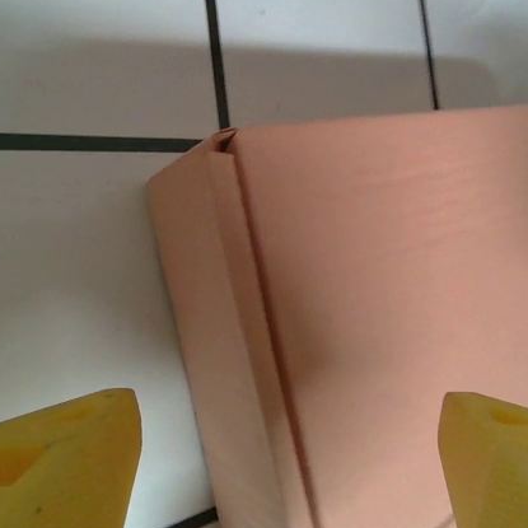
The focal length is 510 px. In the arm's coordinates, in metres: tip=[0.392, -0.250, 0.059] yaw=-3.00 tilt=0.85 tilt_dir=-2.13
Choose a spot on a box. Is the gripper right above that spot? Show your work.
Box: at (365, 267)
Going straight down, the gripper lands at: (269, 409)
Offset right in the picture: about 0.024 m
Offset up in the picture: about 0.029 m
Picture right, in the arm's axes = (cos(yaw), sin(yaw)) = (cos(-3.00), sin(-3.00)) = (-0.990, -0.141)
Picture up, in the arm's axes = (-sin(yaw), cos(yaw)) = (0.141, -0.990)
Move = offset right * picture right + offset up * picture up = 0.024 * (-0.990, -0.141) + 0.029 * (0.141, -0.990) = (-0.020, -0.032) m
New position = tip + move = (0.392, -0.250) + (-0.020, -0.032) = (0.372, -0.282) m
Length of the move = sqrt((-0.020)^2 + (-0.032)^2) = 0.038 m
Lined up (within 0.02 m)? 0.038 >= 0.02, so no
